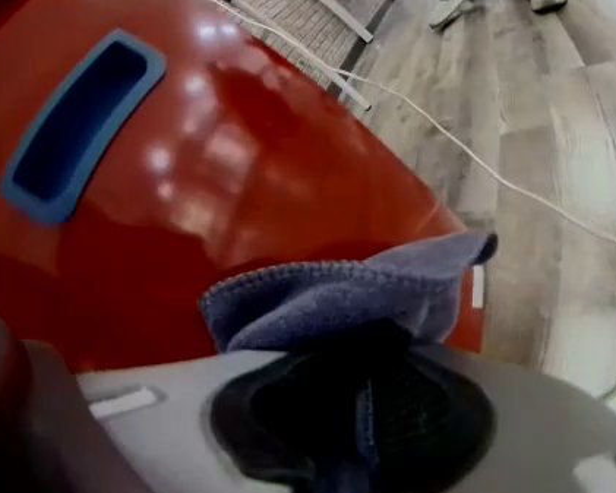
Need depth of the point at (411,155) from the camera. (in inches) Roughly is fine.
19 in
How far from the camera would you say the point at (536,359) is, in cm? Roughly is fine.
17 cm
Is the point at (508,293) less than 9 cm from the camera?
nope
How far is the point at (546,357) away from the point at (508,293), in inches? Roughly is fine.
4 in
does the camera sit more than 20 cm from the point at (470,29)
yep
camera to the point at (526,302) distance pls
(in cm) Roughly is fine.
20 cm
